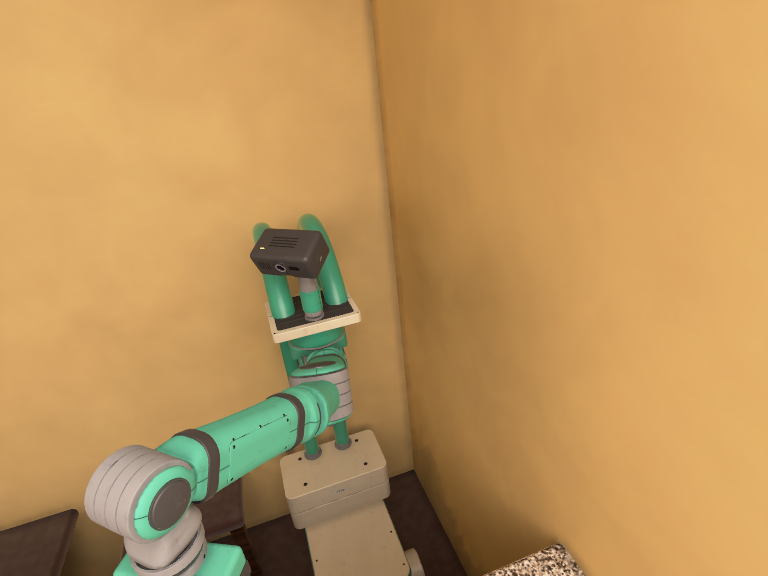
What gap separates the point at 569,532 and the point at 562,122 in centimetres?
87.6

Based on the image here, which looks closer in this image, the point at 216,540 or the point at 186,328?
the point at 186,328

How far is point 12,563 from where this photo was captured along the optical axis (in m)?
1.626

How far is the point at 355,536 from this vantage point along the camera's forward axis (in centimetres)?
185.7

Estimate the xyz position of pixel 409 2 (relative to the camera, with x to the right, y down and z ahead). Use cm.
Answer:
(6.6, -73.6, 115.5)

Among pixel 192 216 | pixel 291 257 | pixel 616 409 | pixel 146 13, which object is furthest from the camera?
pixel 192 216

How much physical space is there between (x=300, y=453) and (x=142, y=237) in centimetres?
114.3

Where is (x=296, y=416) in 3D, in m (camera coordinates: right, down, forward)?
(-0.119, 0.174, 0.607)

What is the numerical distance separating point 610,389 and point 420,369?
1103mm

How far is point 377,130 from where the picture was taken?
1587 mm

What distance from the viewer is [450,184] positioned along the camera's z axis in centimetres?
117.4

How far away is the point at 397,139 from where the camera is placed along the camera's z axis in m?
1.470

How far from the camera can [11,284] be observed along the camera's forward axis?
55.65 inches

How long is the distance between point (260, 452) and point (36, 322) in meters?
1.375

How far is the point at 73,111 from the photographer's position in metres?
1.284

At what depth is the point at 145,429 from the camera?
177.4cm

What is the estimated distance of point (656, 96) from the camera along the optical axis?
0.562 meters

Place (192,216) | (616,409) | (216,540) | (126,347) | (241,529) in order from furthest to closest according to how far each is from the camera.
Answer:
(216,540) → (241,529) → (126,347) → (192,216) → (616,409)

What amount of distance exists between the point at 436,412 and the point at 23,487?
1604mm

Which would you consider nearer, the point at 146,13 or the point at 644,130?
the point at 644,130

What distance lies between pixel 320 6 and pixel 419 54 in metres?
0.435

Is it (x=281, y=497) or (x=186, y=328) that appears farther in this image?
(x=281, y=497)

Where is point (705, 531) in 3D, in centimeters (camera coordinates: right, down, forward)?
(46.4, 35.2, 64.7)
